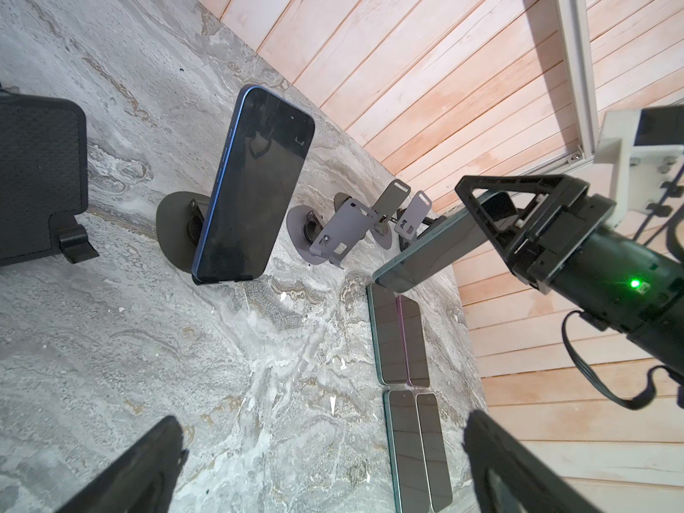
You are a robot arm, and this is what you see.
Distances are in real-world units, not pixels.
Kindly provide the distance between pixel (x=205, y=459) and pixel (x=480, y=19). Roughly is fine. 644 millimetres
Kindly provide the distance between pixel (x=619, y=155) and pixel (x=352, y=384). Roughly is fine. 322 millimetres
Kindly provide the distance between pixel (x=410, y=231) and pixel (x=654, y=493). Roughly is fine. 623 millimetres
